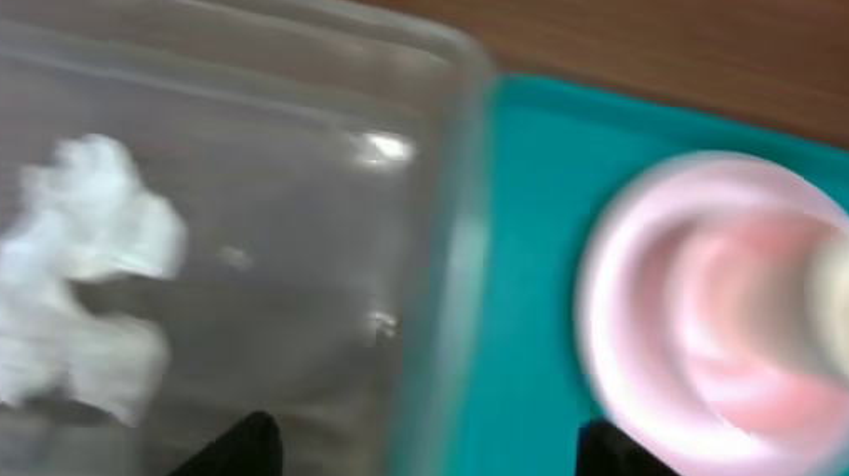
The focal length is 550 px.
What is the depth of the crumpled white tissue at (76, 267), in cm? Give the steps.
True size ≈ 11.8 cm
Edges: (56, 388), (98, 135)
Apparent size = √((98 − 56)² + (388 − 135)²) = 256 px
Distance = focal length × true size / apparent size = 550 × 11.8 / 256 = 25.4 cm
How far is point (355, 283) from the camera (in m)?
0.287
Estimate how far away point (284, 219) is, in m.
0.286
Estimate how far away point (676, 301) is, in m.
0.309
